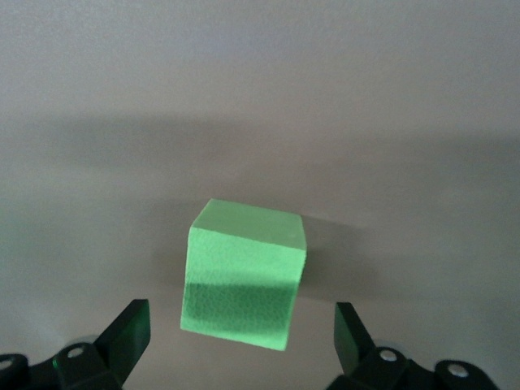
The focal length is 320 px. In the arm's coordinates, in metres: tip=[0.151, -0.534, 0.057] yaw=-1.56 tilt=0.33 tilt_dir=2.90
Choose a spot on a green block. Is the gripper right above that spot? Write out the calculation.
Green block: at (244, 275)
Where the gripper would land: (242, 317)
Gap right in the picture ≈ 0.002 m
Gap up in the picture ≈ 0.026 m
Picture right, in the arm's axes = (cos(yaw), sin(yaw)) = (cos(-1.56), sin(-1.56)) = (0.011, -1.000)
Picture up, in the arm's axes = (-sin(yaw), cos(yaw)) = (1.000, 0.011)
Move = gap right × picture right + gap up × picture up = 0.002 × (0.011, -1.000) + 0.026 × (1.000, 0.011) = (0.026, -0.002) m
New position = tip + move = (0.151, -0.534) + (0.026, -0.002) = (0.177, -0.536) m
Distance to move = √(0.026² + (-0.002)²) = 0.026 m
Lined up (within 0.02 m)? 0.026 ≥ 0.02, so no
